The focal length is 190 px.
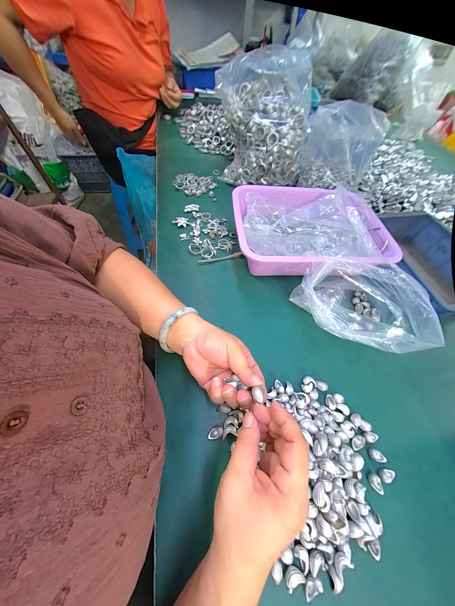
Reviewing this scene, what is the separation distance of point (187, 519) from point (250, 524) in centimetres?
12.2

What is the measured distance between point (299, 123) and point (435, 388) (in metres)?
0.606

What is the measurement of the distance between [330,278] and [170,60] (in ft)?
3.274

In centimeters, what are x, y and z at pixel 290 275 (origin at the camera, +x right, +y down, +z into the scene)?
(12.9, -5.7, 39.2)

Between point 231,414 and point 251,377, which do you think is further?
point 231,414

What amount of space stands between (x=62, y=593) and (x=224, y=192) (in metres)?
0.642

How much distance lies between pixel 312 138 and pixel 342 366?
0.515 meters

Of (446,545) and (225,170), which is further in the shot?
(225,170)

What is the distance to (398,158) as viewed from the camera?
0.702m

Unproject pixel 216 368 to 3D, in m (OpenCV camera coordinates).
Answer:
(-0.014, 0.083, 0.243)

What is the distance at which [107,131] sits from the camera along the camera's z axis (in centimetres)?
66.4

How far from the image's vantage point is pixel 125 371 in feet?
0.597

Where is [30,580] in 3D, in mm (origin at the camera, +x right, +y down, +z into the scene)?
(-99, 139, 96)

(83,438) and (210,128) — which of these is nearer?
(83,438)

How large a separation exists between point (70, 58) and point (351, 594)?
1265 mm

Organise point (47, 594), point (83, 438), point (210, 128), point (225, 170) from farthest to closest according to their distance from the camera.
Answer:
point (210, 128) > point (225, 170) > point (83, 438) > point (47, 594)

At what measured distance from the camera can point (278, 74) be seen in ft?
1.395

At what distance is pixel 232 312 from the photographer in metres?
0.344

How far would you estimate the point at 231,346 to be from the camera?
0.225m

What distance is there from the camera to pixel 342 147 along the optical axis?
0.491 metres

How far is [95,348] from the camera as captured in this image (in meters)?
0.164

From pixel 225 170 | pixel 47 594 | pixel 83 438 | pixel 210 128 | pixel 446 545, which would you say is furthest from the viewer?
pixel 210 128

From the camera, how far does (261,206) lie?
1.441ft
